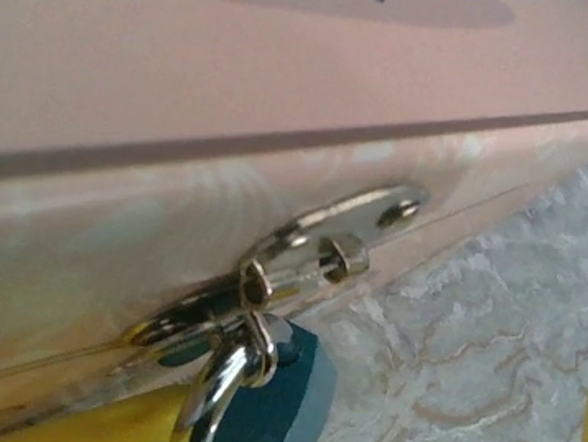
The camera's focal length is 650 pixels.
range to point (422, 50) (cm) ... 6.6
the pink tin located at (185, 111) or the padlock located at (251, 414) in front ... pink tin
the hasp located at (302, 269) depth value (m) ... 0.065
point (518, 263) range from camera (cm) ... 23.0
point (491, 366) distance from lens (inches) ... 7.4
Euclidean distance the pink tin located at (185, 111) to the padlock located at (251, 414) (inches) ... 1.8
